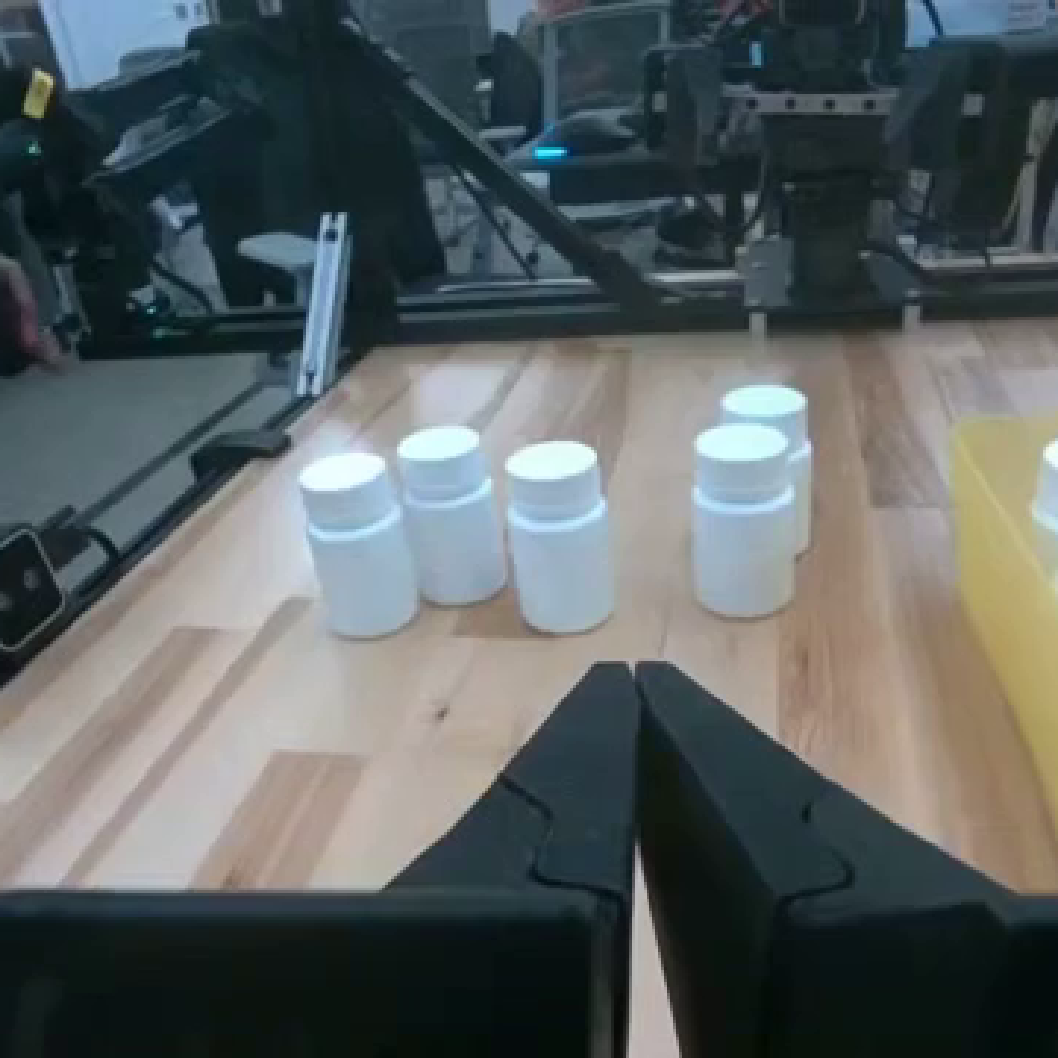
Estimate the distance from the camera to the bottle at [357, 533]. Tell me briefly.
Depth: 38.0 cm.

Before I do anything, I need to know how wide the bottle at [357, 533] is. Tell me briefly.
Roughly 3.8 cm.

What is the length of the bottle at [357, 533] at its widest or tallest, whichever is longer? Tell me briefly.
Around 7.5 cm long.

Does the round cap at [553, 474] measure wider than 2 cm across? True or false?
True.

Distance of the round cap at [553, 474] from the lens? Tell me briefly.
36.1 cm.

